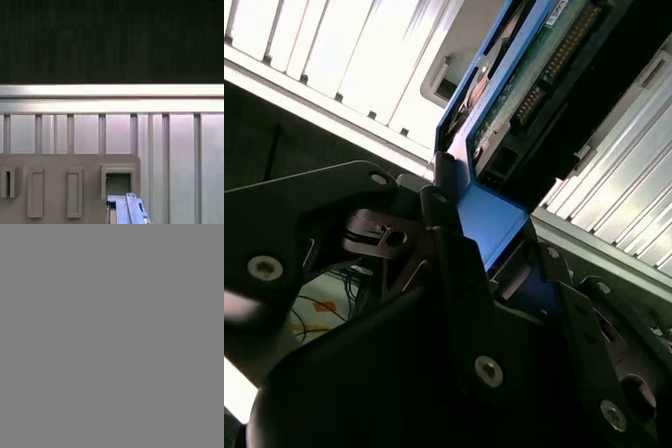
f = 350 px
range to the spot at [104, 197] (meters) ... 0.38
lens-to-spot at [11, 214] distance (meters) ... 0.42
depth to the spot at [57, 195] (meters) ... 0.42
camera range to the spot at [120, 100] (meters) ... 0.44
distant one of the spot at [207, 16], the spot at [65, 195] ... spot at [207, 16]
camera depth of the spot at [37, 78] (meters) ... 1.22
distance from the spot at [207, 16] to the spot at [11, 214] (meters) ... 1.07
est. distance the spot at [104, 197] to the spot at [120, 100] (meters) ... 0.12
